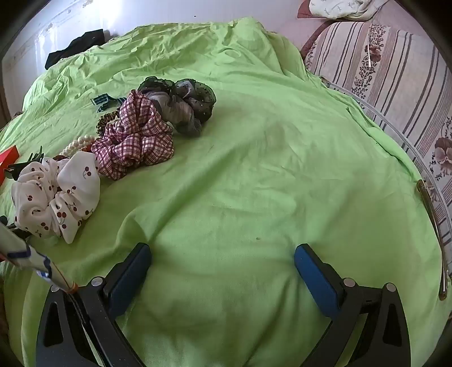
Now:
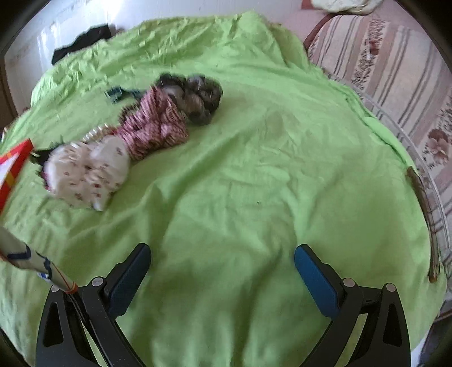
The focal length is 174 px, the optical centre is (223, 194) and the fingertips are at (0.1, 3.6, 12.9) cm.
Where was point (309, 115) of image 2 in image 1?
[312, 126]
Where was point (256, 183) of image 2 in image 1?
[256, 212]
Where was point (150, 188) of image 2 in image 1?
[124, 218]
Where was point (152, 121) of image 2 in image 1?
[132, 133]
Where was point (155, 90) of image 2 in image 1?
[136, 97]
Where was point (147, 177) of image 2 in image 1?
[124, 202]
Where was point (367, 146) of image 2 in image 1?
[374, 159]
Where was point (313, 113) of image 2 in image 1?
[316, 124]
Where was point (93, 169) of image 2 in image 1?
[60, 193]
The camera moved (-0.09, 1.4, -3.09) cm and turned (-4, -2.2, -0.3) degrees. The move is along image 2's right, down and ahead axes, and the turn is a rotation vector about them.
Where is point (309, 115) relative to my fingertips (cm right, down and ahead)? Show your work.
In image 1: (312, 126)
Lens distortion: too large to triangulate
Depth ~ 23.1 cm
Right of the camera ~ 13.7 cm
Down from the camera ~ -12.6 cm
Offset = (right, down, depth) - fingertips = (13.7, -12.6, 23.1) - (0.1, 3.6, 12.9) = (13.6, -16.2, 10.2) cm
Would the fingertips close on that exact spot? no
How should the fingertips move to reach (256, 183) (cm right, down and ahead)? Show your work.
In image 1: (256, 212)
Lens distortion: small
With the camera's turn undone = (256, 212) rotated by (4, 2.2, 0.3) degrees = (263, 200)
Disparity in y = 200 - 183 = 17 px
Pixels from centre = 200 - 194 = 6 px
Depth = (focal length * move down - pixels from centre * move ahead) / disparity = (174 * 1.4 - 6 * (-3.09)) / 17 = (243.6 - (-18.54)) / 17 = 262.14 / 17 = 15.4 cm
Right of the camera = (x - centre x) * depth / focal length = (256 - 223) * 15.4 / 174 = 2.9 cm
Down from the camera = (y - centre y) * depth / focal length = (183 - 194) * 15.4 / 174 = -1.0 cm
Offset = (right, down, depth) - fingertips = (2.9, -1.0, 15.4) - (0.1, 3.6, 12.9) = (2.8, -4.6, 2.5) cm
Would the fingertips close on that exact spot? no
